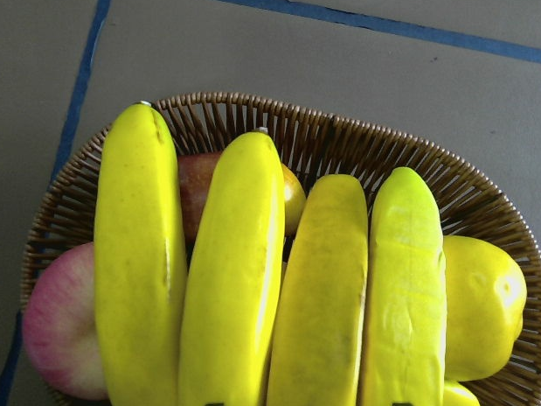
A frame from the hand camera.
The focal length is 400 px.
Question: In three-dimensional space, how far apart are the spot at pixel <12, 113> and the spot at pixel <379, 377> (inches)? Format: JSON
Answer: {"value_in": 11.8}

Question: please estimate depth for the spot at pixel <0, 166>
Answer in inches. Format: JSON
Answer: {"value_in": 11.5}

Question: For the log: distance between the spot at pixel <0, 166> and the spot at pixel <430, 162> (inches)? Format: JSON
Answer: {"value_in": 11.7}

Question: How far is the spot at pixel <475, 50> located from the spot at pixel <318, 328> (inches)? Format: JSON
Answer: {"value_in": 9.2}

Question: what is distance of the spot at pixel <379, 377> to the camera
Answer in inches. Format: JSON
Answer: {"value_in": 6.5}

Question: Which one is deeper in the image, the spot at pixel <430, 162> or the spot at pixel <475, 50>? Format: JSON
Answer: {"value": "spot at pixel <475, 50>"}

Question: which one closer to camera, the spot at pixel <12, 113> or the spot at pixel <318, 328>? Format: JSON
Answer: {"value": "spot at pixel <318, 328>"}

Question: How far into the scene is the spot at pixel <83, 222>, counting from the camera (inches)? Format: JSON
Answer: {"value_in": 10.3}

